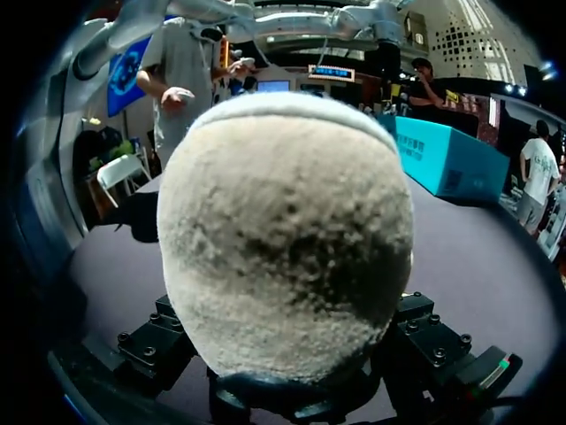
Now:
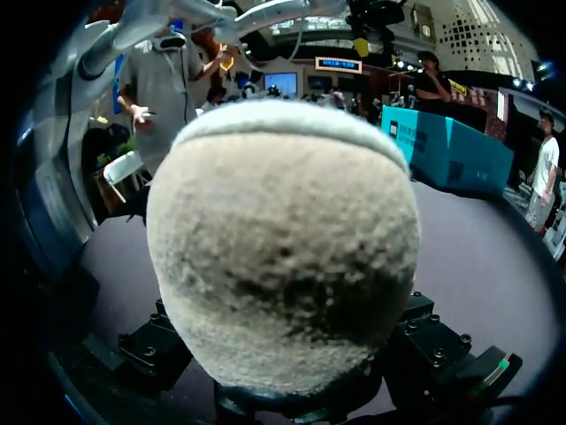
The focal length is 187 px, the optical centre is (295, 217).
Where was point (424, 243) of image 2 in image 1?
[424, 253]
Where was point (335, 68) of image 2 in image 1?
[328, 76]
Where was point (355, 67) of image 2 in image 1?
[348, 75]
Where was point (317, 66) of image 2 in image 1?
[310, 74]
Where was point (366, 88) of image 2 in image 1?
[358, 96]
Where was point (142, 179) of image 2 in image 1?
[134, 185]
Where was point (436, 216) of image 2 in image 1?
[434, 225]
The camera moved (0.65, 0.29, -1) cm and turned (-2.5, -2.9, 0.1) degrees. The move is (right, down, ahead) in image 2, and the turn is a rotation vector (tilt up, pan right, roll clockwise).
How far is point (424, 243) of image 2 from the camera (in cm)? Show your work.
Match in image 1: (424, 253)
Lens distortion: too large to triangulate
Depth ≈ 16.7 cm
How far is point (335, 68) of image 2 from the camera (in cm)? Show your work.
Match in image 1: (328, 76)
Lens distortion: too large to triangulate
Depth ≈ 466.4 cm
